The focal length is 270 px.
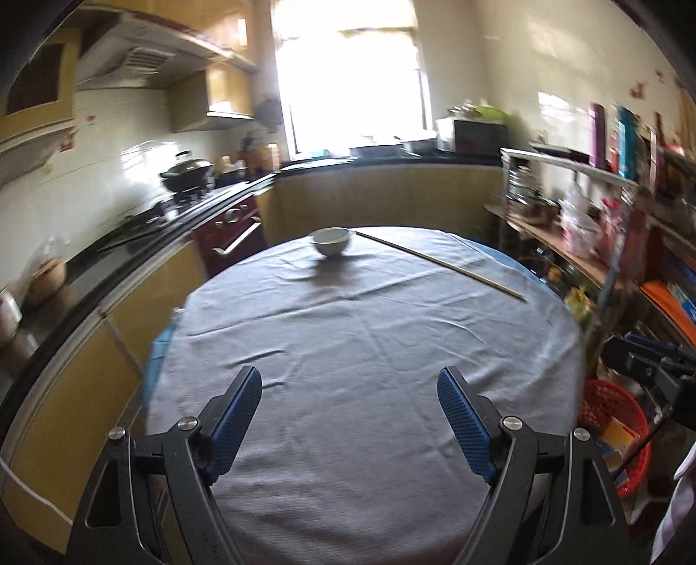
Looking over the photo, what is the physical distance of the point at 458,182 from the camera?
4.870 ft

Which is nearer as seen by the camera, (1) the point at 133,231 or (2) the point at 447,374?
(2) the point at 447,374

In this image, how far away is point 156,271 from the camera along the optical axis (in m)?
0.587

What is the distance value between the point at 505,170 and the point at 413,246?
2.233 ft

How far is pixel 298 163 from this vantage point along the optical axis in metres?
1.934

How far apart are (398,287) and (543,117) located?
63.78 inches

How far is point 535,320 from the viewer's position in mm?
405

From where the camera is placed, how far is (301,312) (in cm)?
51.4

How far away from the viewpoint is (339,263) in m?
0.678

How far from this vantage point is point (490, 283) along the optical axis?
52.0 cm

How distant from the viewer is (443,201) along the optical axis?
1.558 m

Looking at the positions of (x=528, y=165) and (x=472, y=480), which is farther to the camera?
(x=528, y=165)

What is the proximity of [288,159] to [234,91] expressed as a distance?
76.9cm

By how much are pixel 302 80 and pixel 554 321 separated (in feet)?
7.709

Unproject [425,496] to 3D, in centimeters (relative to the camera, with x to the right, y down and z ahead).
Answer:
(8.1, 20.5, 21.2)

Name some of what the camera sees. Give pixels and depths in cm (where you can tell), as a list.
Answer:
- grey tablecloth (361,348): 41.5 cm
- long thin stick (440,263): 61.9 cm
- white bowl (331,241): 66.6 cm
- red plastic basket (618,435)

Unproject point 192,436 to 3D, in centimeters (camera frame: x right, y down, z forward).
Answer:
(-5.0, 4.5, 6.7)

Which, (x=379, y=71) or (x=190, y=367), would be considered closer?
(x=190, y=367)
